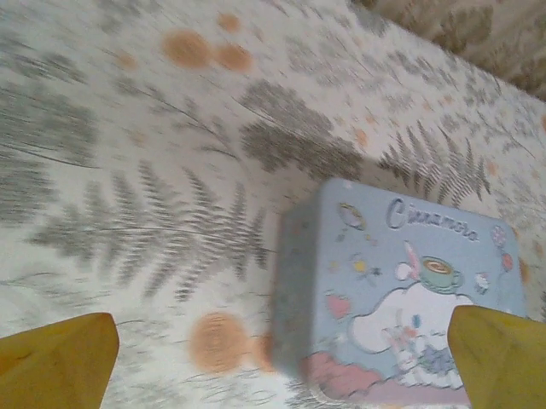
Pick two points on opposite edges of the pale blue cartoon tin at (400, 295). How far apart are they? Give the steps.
True size ≈ 18.3 cm
Edges: (276, 284), (524, 306)
Size in the image = √((524 - 276)² + (306 - 284)²) = 249 px
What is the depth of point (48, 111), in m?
0.23
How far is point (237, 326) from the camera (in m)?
0.24
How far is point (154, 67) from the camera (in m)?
0.27
